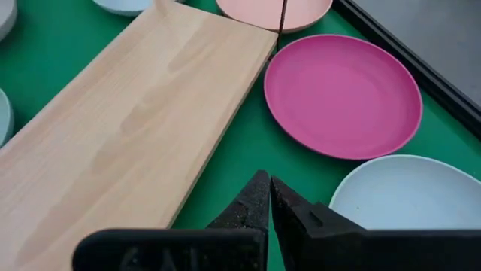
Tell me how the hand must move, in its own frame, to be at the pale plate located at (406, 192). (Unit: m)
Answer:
0.169 to the right; 0.092 down; 0.128 forward
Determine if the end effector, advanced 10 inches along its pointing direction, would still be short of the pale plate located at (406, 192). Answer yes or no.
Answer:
no
